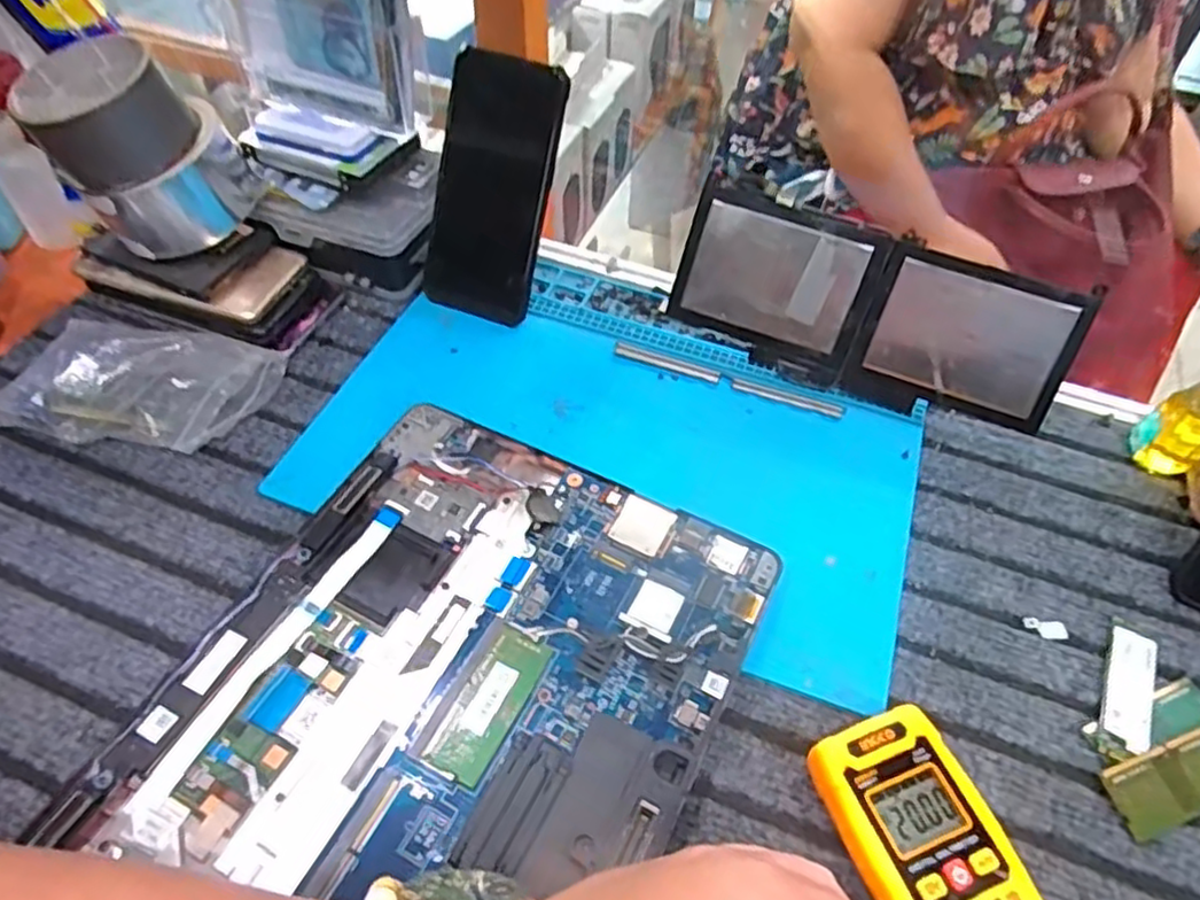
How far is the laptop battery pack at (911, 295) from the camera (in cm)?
46.2
